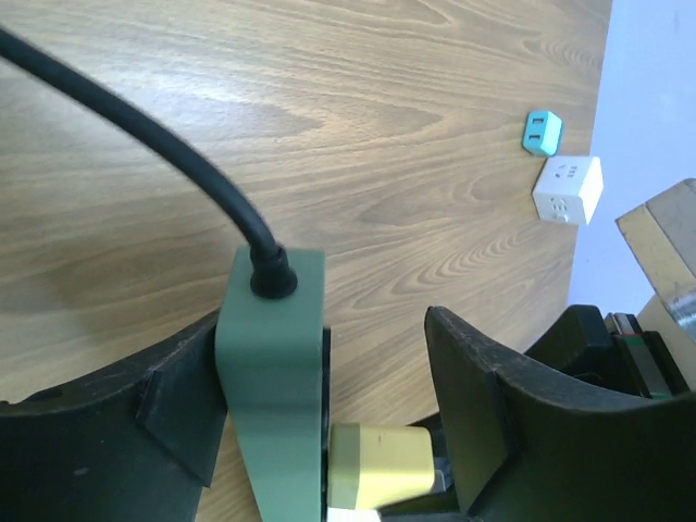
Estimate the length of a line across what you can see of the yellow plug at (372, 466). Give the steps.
True size ≈ 4.5 cm
Edge pixels: (328, 466), (434, 466)
Apparent size = 434 - 328 = 106 px
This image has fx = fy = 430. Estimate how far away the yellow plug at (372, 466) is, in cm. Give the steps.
Distance from the camera = focal length * true size / apparent size = 430 * 4.5 / 106 = 18.3 cm
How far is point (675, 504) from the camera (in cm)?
4.3
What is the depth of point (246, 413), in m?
0.126
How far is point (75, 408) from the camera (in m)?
0.065
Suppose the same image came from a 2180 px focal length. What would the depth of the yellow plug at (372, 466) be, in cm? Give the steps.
Distance from the camera = focal length * true size / apparent size = 2180 * 4.5 / 106 = 92.5 cm
